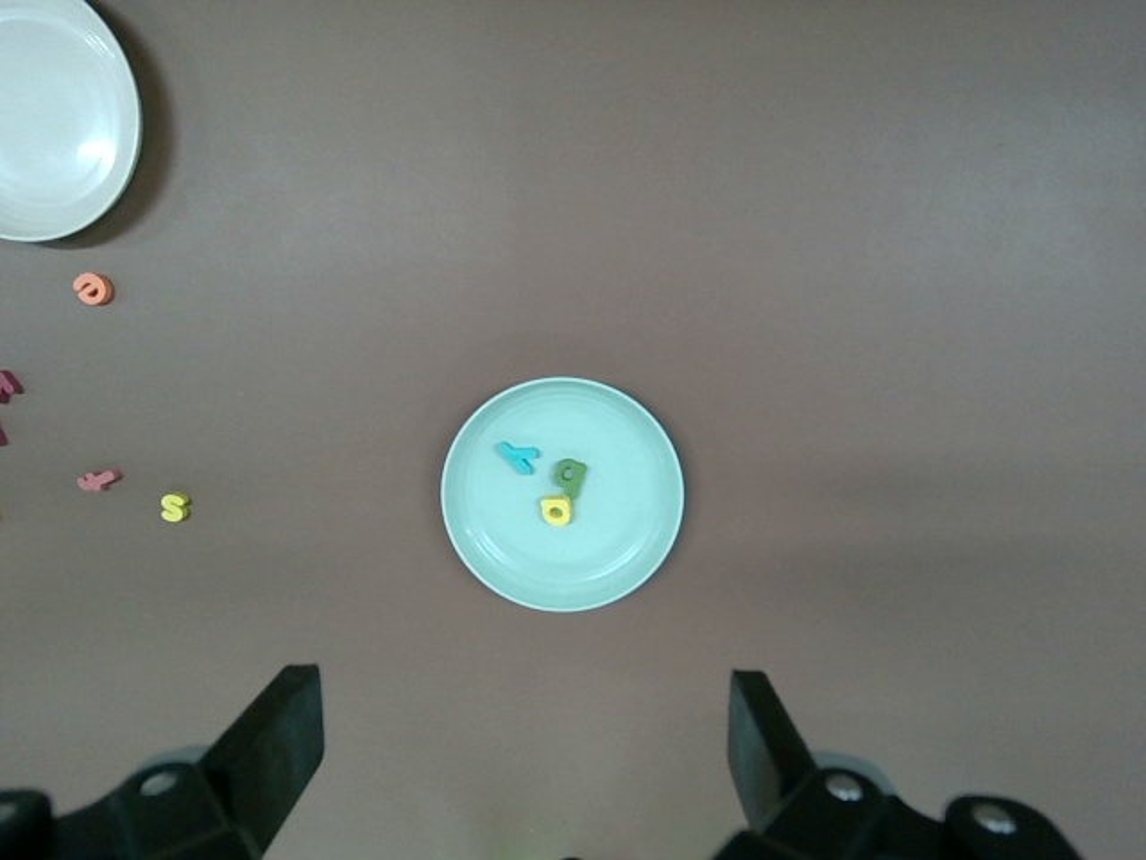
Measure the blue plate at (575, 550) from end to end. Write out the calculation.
True span ~ 19.8 cm
Opposite edges: (441, 495), (683, 495)
Span in pixels = 683 - 441 = 242 px
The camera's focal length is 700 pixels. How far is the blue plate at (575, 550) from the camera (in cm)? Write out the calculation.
Depth = focal length * true span / span in pixels = 700 * 19.8 / 242 = 57.3 cm
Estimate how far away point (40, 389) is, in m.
0.589
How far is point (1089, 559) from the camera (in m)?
0.583
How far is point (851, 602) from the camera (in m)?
0.598
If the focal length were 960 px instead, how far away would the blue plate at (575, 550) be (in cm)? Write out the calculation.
Depth = focal length * true span / span in pixels = 960 * 19.8 / 242 = 78.5 cm
